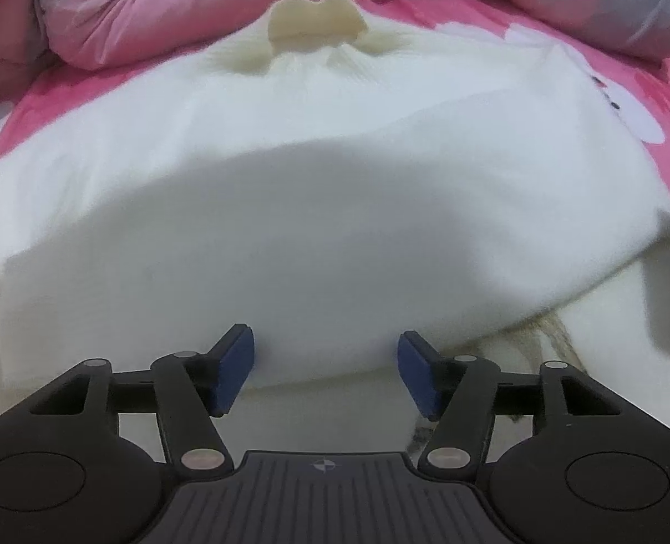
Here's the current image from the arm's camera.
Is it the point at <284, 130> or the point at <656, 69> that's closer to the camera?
the point at <284, 130>
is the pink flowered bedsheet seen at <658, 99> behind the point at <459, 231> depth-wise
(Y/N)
Y
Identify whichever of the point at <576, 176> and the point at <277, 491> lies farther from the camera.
the point at <576, 176>
